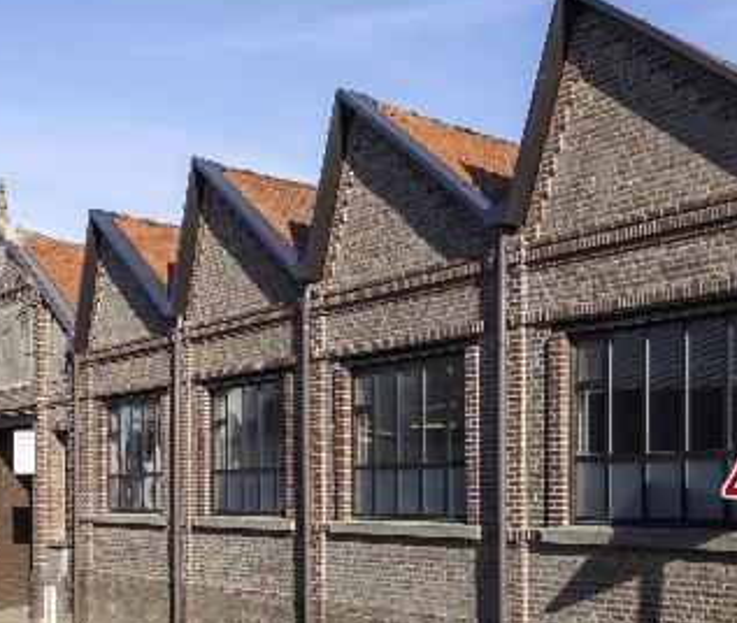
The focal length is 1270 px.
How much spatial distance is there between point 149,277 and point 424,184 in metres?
7.11

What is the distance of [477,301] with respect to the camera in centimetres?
1371

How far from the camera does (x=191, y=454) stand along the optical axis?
1897cm

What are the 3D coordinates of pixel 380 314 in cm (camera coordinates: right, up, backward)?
(15, -5, -1510)

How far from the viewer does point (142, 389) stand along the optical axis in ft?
67.5

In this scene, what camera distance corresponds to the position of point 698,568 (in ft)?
36.1

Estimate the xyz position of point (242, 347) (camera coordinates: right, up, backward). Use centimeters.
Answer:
(-174, -51, -1793)

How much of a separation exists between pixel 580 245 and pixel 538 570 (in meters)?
3.32

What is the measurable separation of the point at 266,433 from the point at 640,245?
745 cm

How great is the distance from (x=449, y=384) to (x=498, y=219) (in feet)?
7.04

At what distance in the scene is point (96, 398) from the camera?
2214 centimetres

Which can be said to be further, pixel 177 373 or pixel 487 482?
pixel 177 373

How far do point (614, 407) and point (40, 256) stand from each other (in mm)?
15289

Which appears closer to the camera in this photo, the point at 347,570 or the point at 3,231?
the point at 347,570

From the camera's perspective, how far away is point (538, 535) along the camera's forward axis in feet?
41.6

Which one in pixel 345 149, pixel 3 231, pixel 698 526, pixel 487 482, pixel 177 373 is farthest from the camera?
pixel 3 231

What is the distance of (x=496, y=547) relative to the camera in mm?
13173

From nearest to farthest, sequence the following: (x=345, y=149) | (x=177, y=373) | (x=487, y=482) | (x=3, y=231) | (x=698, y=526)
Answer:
1. (x=698, y=526)
2. (x=487, y=482)
3. (x=345, y=149)
4. (x=177, y=373)
5. (x=3, y=231)

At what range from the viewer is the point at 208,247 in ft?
62.1

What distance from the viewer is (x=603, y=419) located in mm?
12329

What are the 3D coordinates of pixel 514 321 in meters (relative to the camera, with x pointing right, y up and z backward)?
(1.53, -0.11, -13.11)

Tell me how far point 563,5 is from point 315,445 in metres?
6.40

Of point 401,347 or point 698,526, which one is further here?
point 401,347
